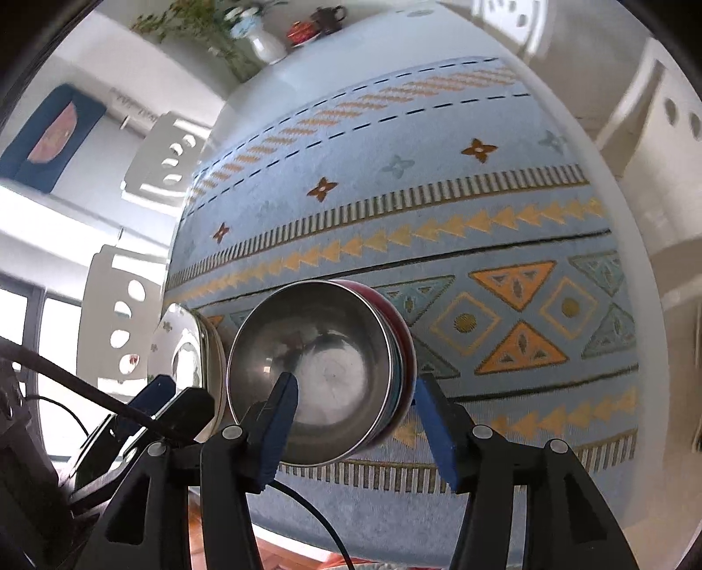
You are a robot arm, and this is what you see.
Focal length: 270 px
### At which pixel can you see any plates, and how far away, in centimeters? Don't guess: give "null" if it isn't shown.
x=184, y=355, 32.6 cm

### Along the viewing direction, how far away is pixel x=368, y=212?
26.8 cm

